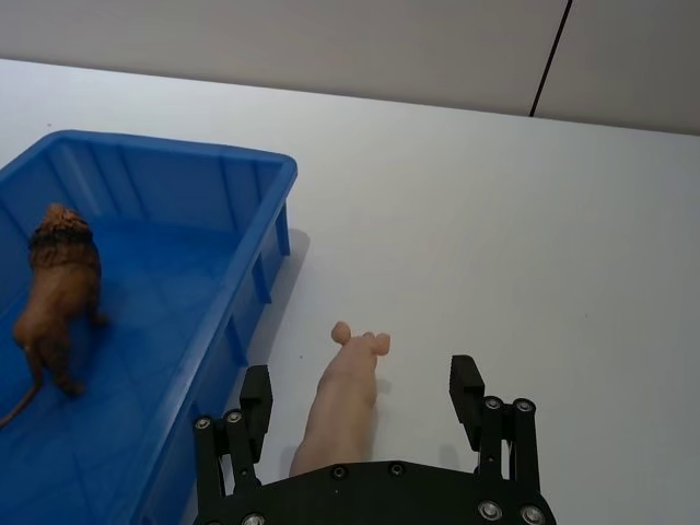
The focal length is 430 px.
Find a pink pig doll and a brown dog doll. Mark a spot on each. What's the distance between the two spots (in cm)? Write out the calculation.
Pink pig doll: at (349, 385), depth: about 20.0 cm
Brown dog doll: at (55, 290), depth: about 22.8 cm
Offset in the image plane: about 16.2 cm
Depth offset = 22.8 - 20.0 = 2.8 cm
Total distance = sqrt(offset in the image plane^2 + depth offset^2) = sqrt(16.2^2 + 2.8^2) = 16.4 cm
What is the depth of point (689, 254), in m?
0.333
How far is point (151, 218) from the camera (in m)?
0.336
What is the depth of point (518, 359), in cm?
26.6
